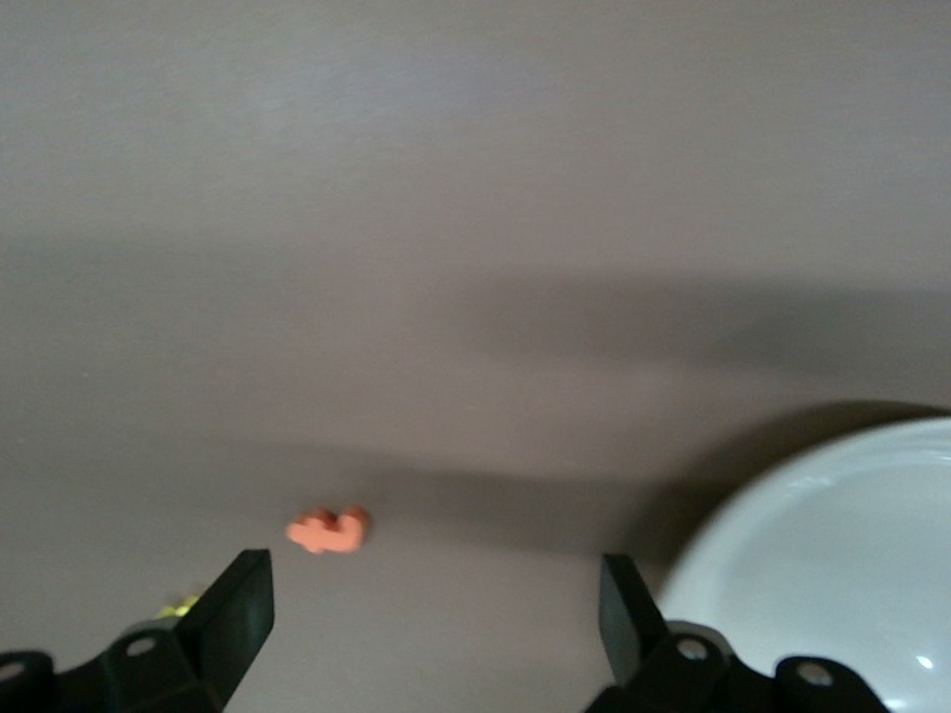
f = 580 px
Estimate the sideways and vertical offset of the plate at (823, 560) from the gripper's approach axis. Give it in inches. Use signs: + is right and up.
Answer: [5.7, -1.0]
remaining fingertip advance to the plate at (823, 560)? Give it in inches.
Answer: 2.0
